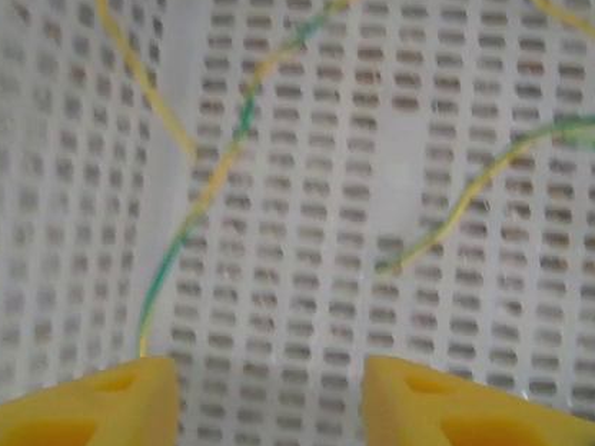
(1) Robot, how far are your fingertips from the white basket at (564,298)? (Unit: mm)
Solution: 169 mm
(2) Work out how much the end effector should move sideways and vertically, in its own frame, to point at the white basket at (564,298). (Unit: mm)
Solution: 114 mm right; 63 mm down
